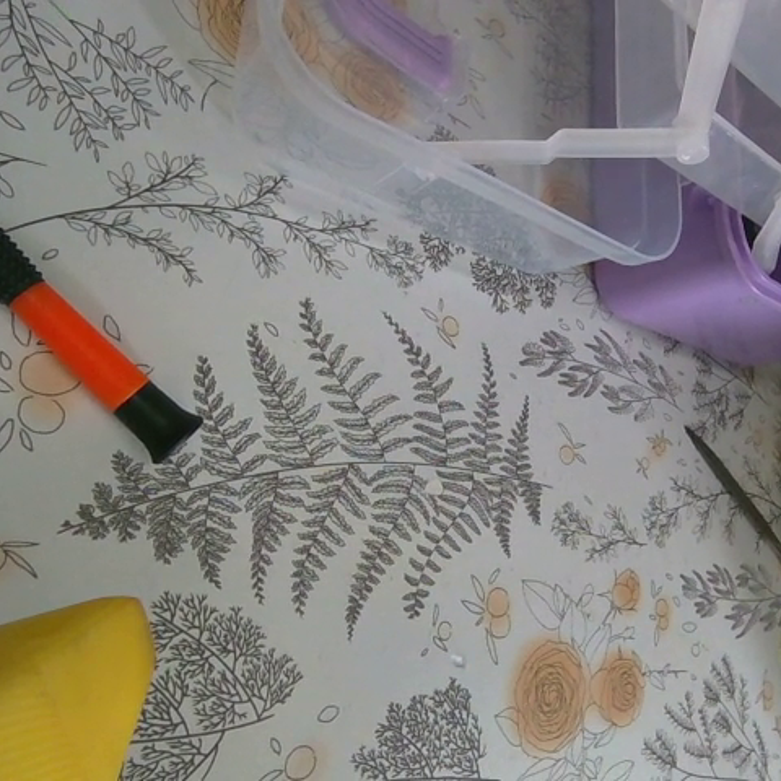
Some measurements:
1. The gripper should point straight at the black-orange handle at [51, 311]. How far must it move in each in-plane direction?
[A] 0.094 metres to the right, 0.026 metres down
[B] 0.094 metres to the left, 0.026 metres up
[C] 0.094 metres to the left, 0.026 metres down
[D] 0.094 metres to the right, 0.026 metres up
[B] 0.094 metres to the left, 0.026 metres up
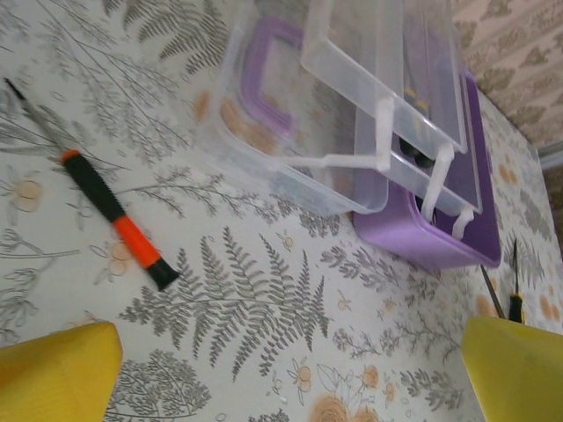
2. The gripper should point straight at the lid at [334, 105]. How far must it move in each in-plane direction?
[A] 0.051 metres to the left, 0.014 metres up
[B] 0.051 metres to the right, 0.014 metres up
[B] 0.051 metres to the right, 0.014 metres up
